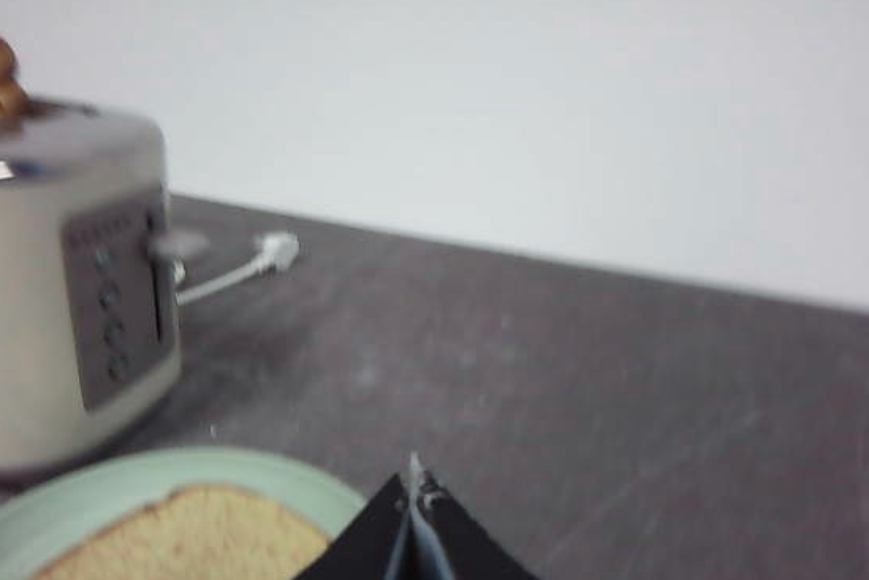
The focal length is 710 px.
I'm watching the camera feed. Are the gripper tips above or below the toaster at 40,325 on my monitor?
below
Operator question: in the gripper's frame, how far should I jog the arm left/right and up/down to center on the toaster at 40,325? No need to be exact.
17 cm left, 4 cm down
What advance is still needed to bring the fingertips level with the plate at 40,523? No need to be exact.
17 cm
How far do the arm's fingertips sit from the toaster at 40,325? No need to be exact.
27 cm
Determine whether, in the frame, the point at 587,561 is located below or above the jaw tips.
below
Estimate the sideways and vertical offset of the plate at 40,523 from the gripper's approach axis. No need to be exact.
18 cm left, 13 cm down
